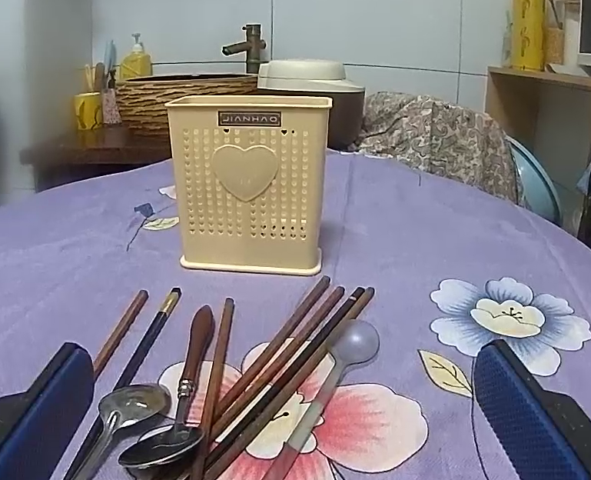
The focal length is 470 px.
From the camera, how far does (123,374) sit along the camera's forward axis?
0.945ft

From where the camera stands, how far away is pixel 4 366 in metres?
0.28

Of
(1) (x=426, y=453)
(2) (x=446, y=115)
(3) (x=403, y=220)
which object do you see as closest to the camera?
(1) (x=426, y=453)

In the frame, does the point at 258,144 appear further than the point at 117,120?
No

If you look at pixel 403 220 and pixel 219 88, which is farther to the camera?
pixel 219 88

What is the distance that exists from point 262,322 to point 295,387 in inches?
3.29

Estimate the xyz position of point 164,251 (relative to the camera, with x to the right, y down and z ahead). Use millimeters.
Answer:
(-133, 13, 469)

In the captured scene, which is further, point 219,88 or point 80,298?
point 219,88

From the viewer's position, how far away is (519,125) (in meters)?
1.40

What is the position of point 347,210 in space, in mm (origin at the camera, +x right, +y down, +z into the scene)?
(65, -37, 587)

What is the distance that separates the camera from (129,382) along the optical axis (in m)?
0.28

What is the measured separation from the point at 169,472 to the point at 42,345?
0.16m

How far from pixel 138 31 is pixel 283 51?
467 millimetres

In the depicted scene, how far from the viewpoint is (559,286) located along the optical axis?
40.2 cm

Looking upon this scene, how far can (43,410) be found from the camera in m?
0.08

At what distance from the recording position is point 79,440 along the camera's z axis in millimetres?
231

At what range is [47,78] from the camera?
109.6 cm

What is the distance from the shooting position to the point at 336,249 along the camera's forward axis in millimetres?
486

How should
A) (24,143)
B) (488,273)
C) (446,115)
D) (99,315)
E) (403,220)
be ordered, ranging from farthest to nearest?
(24,143), (446,115), (403,220), (488,273), (99,315)

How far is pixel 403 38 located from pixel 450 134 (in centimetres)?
52.4

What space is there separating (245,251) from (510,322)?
0.790 ft

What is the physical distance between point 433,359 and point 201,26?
4.287ft

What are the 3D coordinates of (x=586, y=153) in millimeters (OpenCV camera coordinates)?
(796, -223, 1101)
